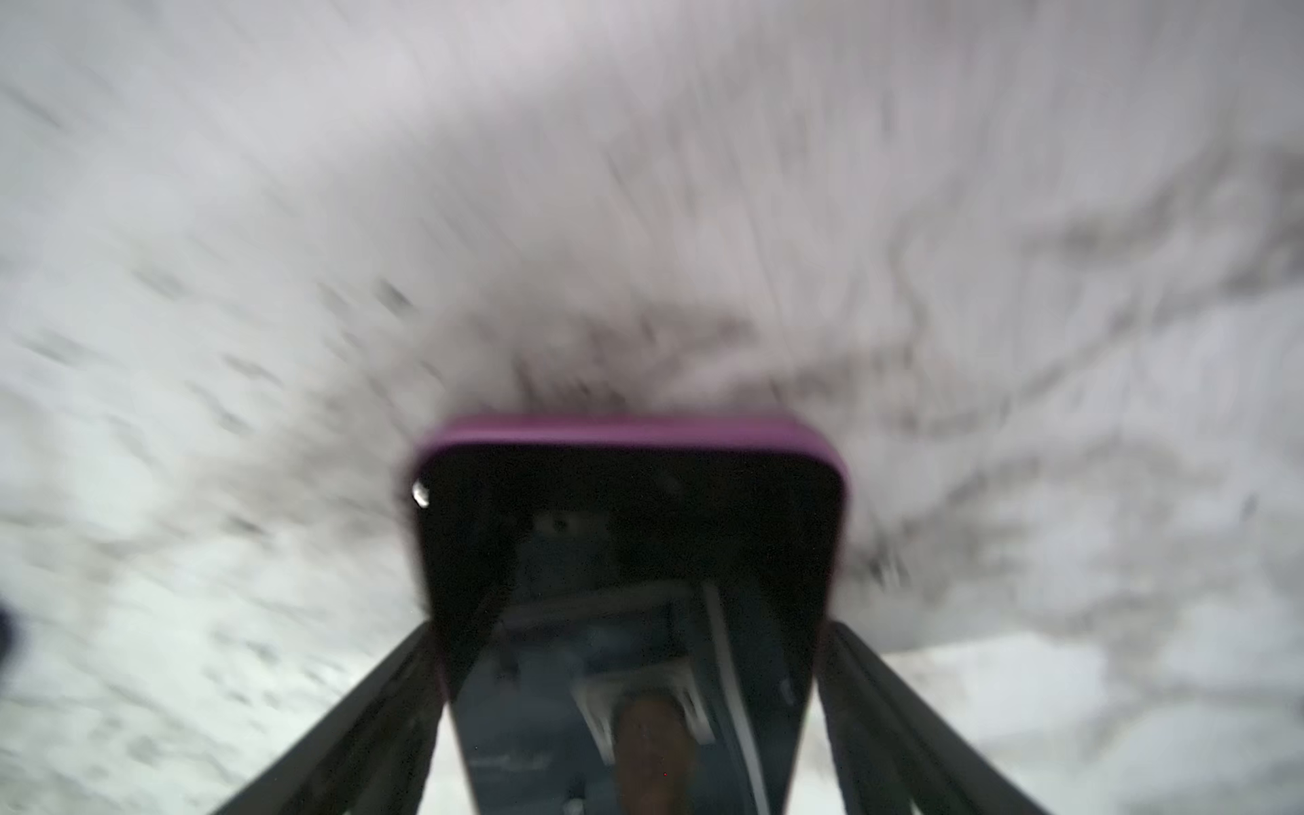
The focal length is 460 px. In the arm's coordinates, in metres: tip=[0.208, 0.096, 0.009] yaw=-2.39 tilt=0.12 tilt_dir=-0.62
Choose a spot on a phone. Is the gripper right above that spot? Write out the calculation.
Phone: pixel (629, 537)
Going straight down, the gripper lands at: (628, 652)
Gap right in the picture ≈ 0.000 m
Gap up in the picture ≈ 0.029 m
Picture right, in the arm's axes = (cos(yaw), sin(yaw)) = (cos(-2.39), sin(-2.39)) = (-0.731, -0.683)
Picture up, in the arm's axes = (-sin(yaw), cos(yaw)) = (0.683, -0.731)
Move = gap right × picture right + gap up × picture up = 0.000 × (-0.731, -0.683) + 0.029 × (0.683, -0.731) = (0.020, -0.021) m
New position = tip + move = (0.208, 0.096) + (0.020, -0.021) = (0.228, 0.075) m
Distance to move = √(0.020² + (-0.021)²) = 0.029 m
Lined up (within 0.02 m)? 0.029 ≥ 0.02, so no
